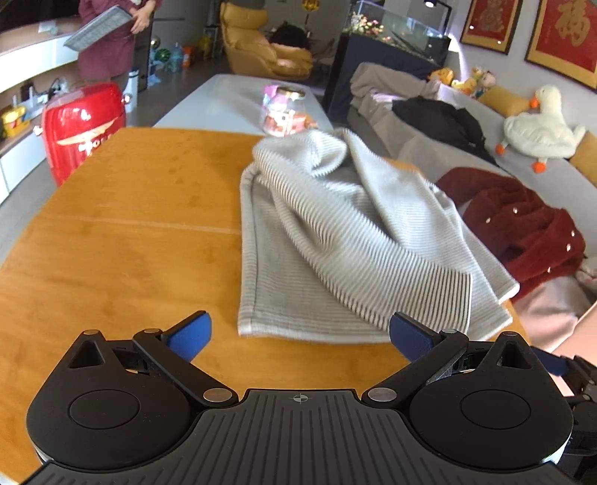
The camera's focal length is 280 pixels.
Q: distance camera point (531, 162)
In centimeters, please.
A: 102.7
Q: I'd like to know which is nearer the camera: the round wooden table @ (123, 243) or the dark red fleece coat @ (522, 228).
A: round wooden table
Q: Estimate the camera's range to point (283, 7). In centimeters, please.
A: 422.0
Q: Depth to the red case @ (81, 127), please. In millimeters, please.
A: 480
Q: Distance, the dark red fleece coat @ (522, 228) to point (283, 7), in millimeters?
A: 6200
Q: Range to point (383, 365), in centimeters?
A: 19.8
